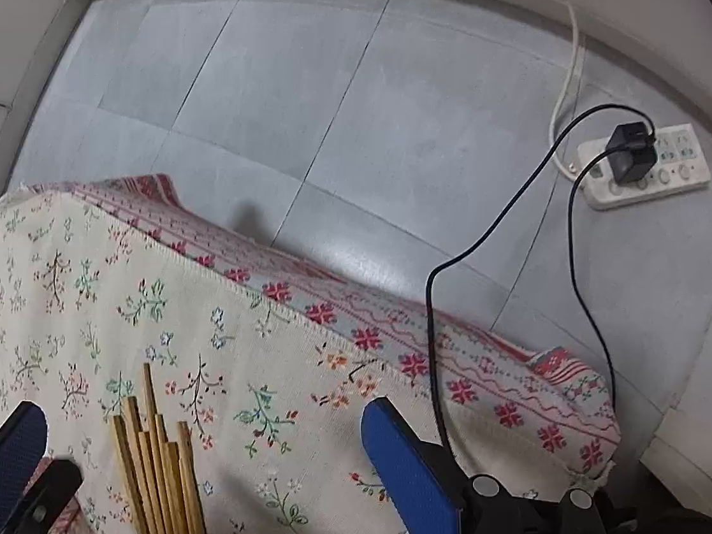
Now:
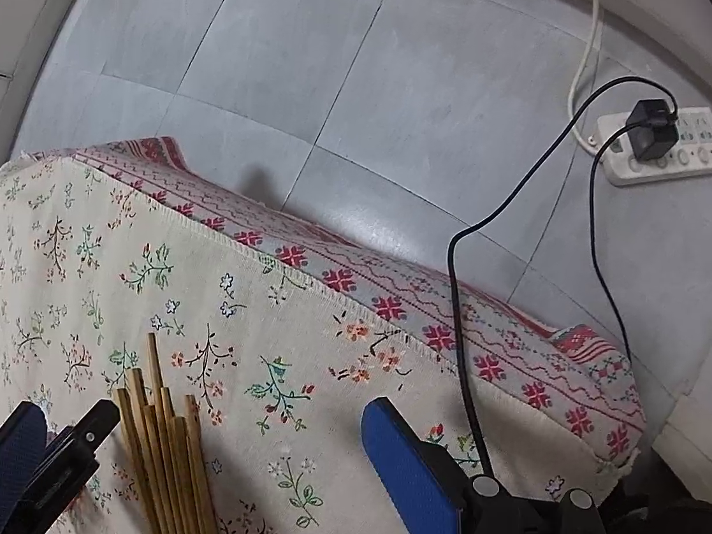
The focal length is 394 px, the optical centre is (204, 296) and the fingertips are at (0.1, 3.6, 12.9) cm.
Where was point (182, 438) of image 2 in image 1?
[175, 461]
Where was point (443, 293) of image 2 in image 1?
[419, 323]
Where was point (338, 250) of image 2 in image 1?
[321, 285]
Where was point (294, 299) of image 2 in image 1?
[279, 332]
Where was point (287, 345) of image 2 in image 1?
[273, 374]
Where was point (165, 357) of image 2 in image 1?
[159, 385]
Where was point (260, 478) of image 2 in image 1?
[249, 499]
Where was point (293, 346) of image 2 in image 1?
[278, 375]
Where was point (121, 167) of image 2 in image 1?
[118, 205]
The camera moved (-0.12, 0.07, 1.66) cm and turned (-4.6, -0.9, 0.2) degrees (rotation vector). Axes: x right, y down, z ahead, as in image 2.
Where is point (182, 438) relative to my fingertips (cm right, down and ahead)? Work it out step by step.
Match in image 1: (175, 461)
Lens distortion: too large to triangulate
Depth by eye ≈ 24.5 cm
Right of the camera ≈ -1.4 cm
Down from the camera ≈ 9.2 cm
From the fingertips = (right, down, depth) - fingertips = (-1.4, 9.2, 24.5) - (0.1, 3.6, 12.9) = (-1.5, 5.6, 11.6) cm
Between the fingers? no
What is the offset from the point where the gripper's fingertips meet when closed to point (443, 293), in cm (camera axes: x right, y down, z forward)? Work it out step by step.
Match in image 1: (419, 323)
Lens distortion: too large to triangulate
Depth by eye ≈ 18.1 cm
Right of the camera ≈ 12.6 cm
Down from the camera ≈ -0.2 cm
From the fingertips = (right, down, depth) - fingertips = (12.6, -0.2, 18.1) - (0.1, 3.6, 12.9) = (12.5, -3.8, 5.2) cm
Between the fingers? no
